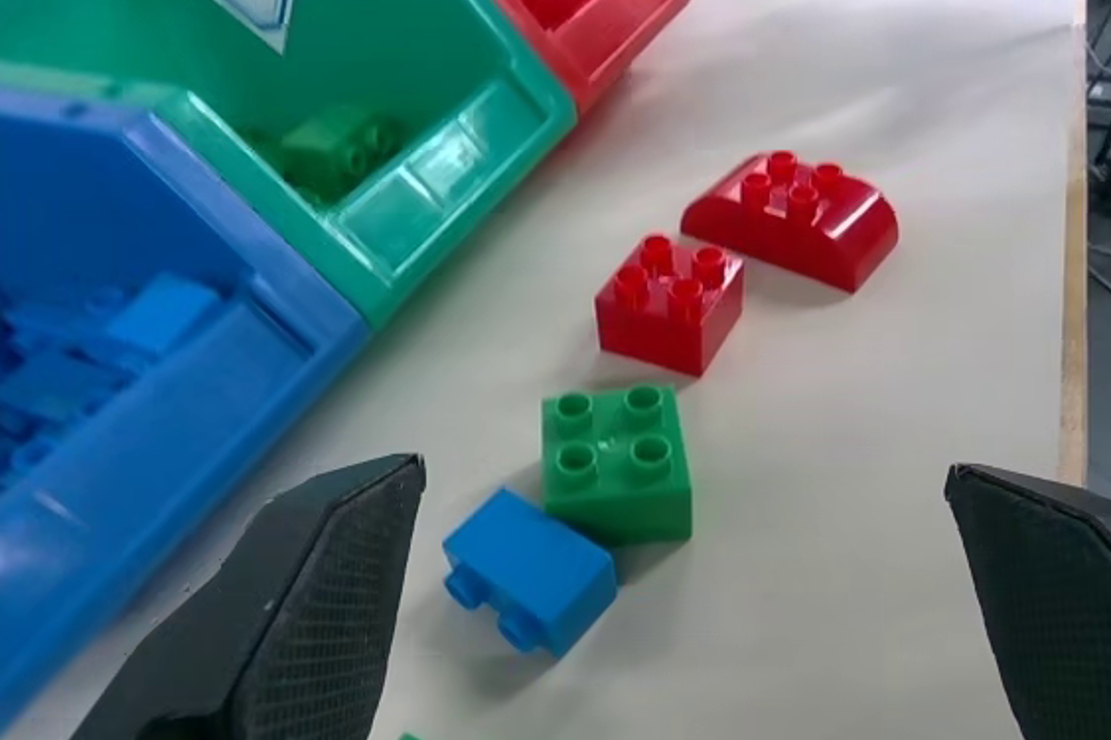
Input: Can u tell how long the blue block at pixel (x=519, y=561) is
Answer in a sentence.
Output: It comes to about 0.034 meters.
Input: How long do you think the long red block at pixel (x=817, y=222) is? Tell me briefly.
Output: Roughly 0.058 meters.
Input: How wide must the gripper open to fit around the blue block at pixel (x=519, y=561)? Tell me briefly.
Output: About 0.022 meters.
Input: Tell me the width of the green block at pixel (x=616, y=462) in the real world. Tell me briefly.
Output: Maybe 0.031 meters.
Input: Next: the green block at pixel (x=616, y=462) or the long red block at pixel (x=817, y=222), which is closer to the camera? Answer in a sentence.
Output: The green block is nearer the lens.
